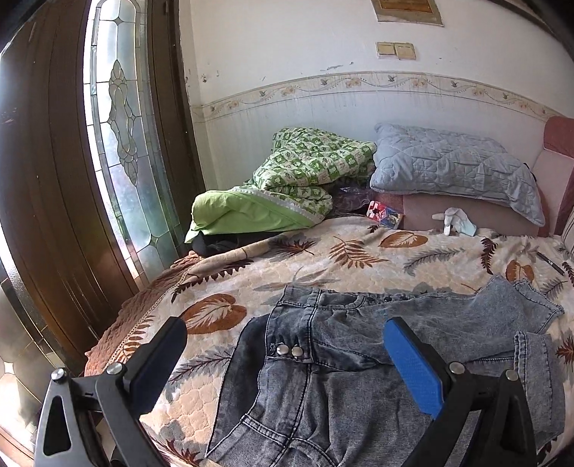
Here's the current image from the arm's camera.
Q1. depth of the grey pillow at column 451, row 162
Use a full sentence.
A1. The distance from the camera to the grey pillow at column 451, row 162 is 53.7 cm.

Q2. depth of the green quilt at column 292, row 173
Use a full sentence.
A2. The distance from the camera to the green quilt at column 292, row 173 is 70.6 cm.

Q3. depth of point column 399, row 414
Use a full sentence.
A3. The distance from the camera to point column 399, row 414 is 18.6 cm.

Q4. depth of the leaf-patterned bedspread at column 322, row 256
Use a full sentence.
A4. The distance from the camera to the leaf-patterned bedspread at column 322, row 256 is 58.3 cm.

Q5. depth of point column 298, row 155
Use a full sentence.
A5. The distance from the camera to point column 298, row 155 is 75.8 cm.

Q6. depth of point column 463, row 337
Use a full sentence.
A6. The distance from the camera to point column 463, row 337 is 24.5 cm.

